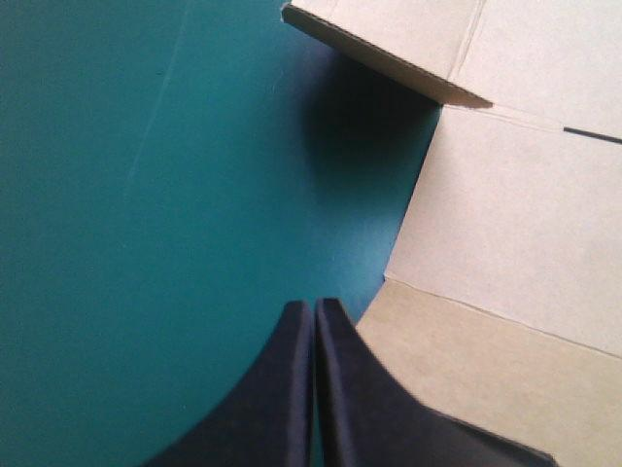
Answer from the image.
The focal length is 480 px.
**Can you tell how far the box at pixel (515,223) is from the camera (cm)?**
21.9 cm

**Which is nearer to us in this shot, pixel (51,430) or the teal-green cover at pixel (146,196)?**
pixel (51,430)

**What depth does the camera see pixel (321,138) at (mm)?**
251 mm

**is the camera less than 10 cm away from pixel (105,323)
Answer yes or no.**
no

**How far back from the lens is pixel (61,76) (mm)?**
298 mm

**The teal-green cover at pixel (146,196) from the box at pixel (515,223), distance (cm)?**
18.5 cm

